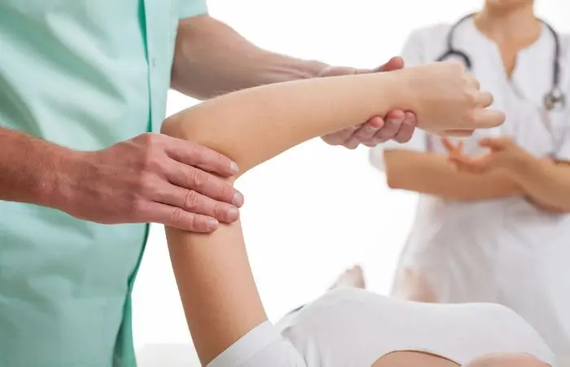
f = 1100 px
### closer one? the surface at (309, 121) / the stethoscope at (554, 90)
surface at (309, 121)

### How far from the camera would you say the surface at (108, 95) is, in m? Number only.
1.457

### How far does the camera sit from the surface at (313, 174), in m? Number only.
2.452

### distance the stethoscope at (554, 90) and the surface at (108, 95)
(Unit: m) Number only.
0.848

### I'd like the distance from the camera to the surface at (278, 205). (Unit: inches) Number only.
95.8

